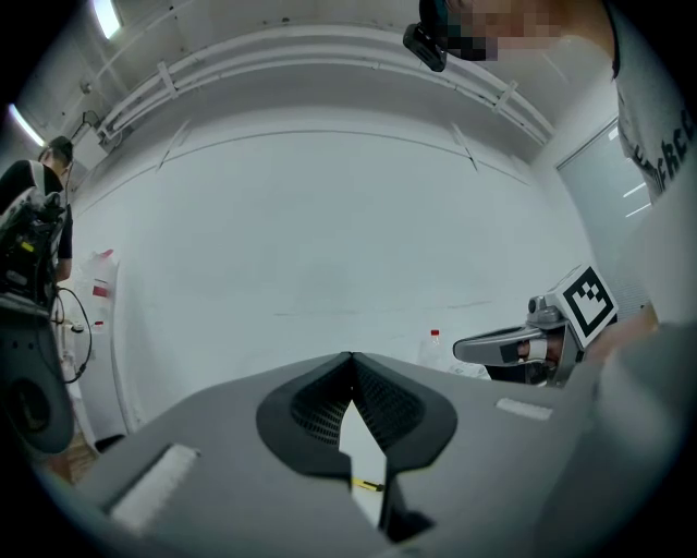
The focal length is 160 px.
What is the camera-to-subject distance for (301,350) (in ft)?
1.832

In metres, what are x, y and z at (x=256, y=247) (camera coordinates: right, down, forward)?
(-0.388, -0.119, 0.626)

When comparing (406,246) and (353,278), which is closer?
(353,278)

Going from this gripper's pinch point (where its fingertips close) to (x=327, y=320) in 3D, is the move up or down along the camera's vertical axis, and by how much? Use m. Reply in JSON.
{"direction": "down", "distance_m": 0.112}

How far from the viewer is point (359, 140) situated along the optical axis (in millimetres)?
828

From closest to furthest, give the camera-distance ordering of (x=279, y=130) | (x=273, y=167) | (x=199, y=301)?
1. (x=199, y=301)
2. (x=273, y=167)
3. (x=279, y=130)

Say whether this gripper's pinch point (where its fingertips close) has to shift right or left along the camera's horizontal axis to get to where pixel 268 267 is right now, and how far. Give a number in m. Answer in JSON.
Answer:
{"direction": "left", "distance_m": 0.331}

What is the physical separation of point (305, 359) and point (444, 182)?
3.824ft

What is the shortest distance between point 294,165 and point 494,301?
126.7 centimetres

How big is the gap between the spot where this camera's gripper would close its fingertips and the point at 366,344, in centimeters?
52.1

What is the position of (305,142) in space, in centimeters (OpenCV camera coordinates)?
(-25.8, -78.5, 78.5)

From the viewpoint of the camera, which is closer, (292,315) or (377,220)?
(292,315)

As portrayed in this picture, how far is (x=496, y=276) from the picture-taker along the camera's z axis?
724 mm

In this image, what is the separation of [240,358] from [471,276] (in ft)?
3.544

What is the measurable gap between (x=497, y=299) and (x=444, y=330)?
396mm

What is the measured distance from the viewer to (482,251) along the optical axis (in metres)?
0.748

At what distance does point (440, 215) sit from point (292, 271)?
0.769 m

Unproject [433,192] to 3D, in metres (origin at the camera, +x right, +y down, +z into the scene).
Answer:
(0.466, -0.466, 0.792)

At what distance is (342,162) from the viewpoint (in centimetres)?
76.8

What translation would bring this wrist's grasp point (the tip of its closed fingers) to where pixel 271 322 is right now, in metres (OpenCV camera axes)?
(-0.300, 0.118, 0.460)

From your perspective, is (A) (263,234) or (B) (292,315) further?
(A) (263,234)

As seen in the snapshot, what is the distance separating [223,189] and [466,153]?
1.693 meters

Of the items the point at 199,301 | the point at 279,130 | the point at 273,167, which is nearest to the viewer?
the point at 199,301

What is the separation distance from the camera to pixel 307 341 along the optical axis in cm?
56.9

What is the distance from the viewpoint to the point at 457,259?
713mm

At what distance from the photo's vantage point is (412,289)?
655mm

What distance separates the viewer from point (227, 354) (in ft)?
1.703
